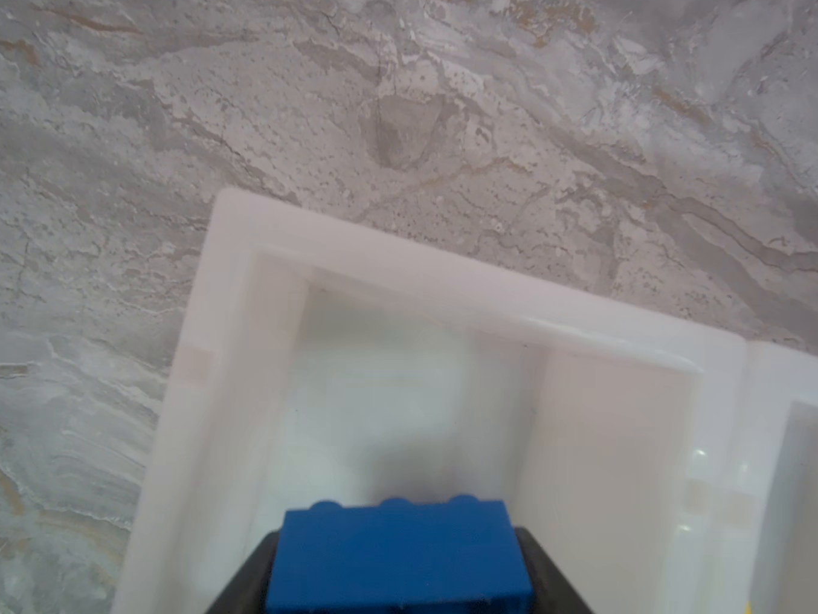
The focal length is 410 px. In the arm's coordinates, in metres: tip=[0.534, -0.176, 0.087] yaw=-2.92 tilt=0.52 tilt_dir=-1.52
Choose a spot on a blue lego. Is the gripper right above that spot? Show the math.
Blue lego: at (401, 588)
Where the gripper would land: (399, 549)
Error right in the image ≈ -0.003 m
Error up in the image ≈ 0.007 m (as if seen from straight overhead; perspective puts the point's pixel below the landing spot)
Image right, in the arm's axes = (cos(yaw), sin(yaw)) = (cos(-2.92), sin(-2.92)) = (-0.976, -0.220)
Image up, in the arm's axes = (-sin(yaw), cos(yaw)) = (0.220, -0.976)
Move = error right × image right + error up × image up = -0.003 × (-0.976, -0.220) + 0.007 × (0.220, -0.976) = (0.004, -0.006) m
Goal = tip + move = (0.534, -0.176) + (0.004, -0.006) = (0.538, -0.182) m
Length of the move = √(0.004² + (-0.006)²) = 0.007 m
Lined up (within 0.02 m)? 0.007 < 0.02, so yes
